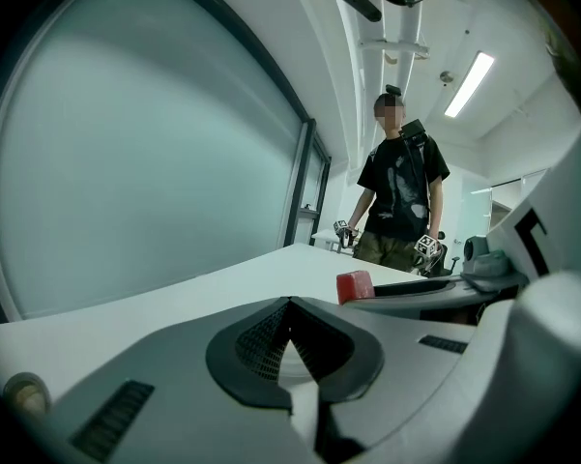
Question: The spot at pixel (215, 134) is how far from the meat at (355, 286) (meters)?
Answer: Best guess: 0.731 m.

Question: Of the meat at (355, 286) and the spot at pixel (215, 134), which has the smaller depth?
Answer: The meat at (355, 286), by the look of it.

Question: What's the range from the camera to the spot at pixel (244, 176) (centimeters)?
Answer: 75.8 cm.

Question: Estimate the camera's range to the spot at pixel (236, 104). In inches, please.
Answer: That's 21.7 in.

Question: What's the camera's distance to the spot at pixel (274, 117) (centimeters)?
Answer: 82.3 cm or so.

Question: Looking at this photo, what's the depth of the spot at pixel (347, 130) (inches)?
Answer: It's 59.0 in away.

